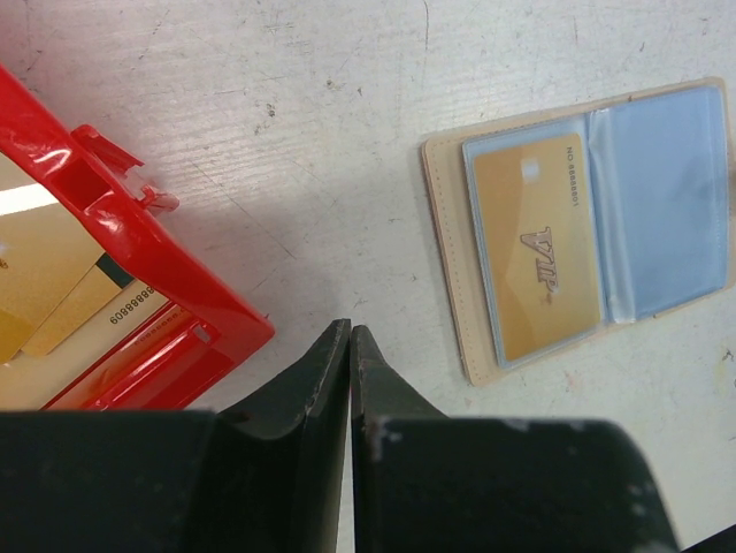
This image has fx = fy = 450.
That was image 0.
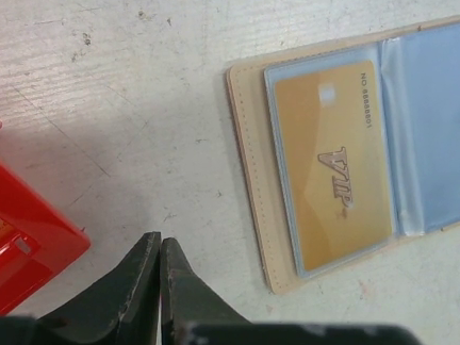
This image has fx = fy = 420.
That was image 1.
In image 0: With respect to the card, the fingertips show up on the left side of the frame.
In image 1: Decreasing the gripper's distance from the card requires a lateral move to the right.
